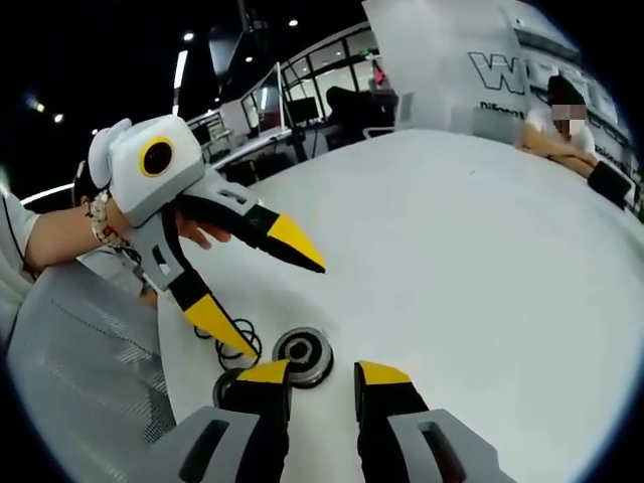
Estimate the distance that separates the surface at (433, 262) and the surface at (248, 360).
approx. 19.2cm
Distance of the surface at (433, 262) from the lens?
approx. 19.1cm
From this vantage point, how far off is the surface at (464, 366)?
approx. 10.9cm
